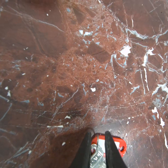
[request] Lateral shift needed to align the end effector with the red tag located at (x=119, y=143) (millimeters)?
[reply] 29 millimeters right
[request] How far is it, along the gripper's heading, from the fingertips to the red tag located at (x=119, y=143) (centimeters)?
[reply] about 1.4 centimeters
